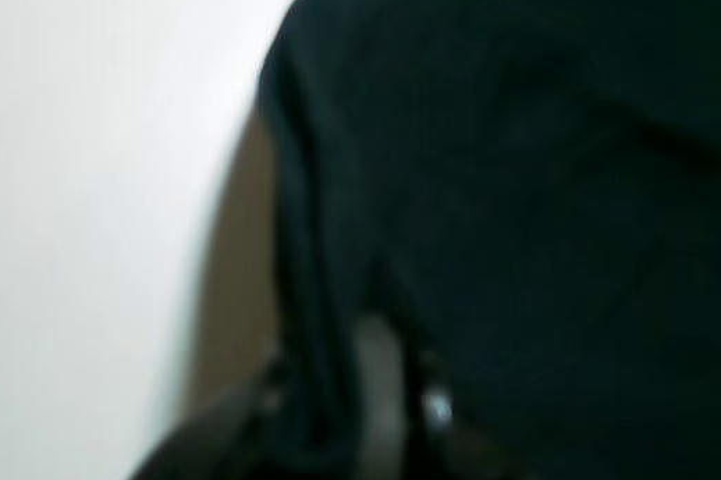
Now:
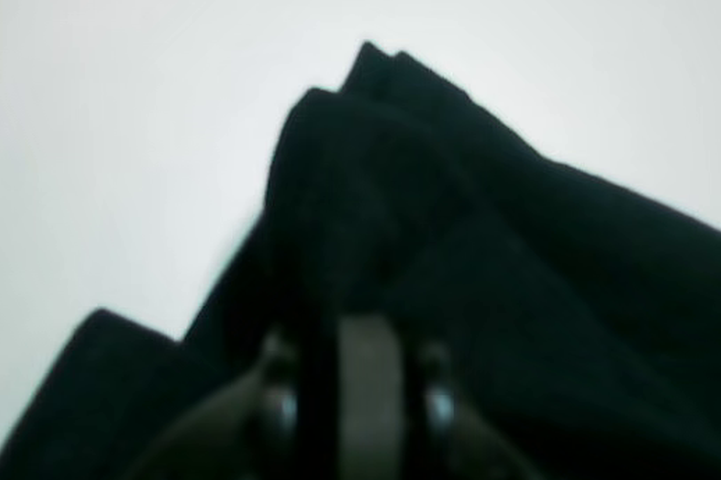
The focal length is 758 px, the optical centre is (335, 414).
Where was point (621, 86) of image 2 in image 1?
out of view
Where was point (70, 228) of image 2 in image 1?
out of view
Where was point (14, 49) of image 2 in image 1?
out of view
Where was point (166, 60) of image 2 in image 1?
out of view
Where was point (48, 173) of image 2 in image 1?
out of view
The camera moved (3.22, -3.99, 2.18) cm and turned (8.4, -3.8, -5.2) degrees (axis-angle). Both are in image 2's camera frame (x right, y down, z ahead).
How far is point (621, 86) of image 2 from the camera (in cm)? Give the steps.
In image 1: out of view, so can't triangulate
Depth: about 18.1 cm
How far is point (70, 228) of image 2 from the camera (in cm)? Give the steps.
In image 1: out of view, so can't triangulate
Depth: about 15.3 cm
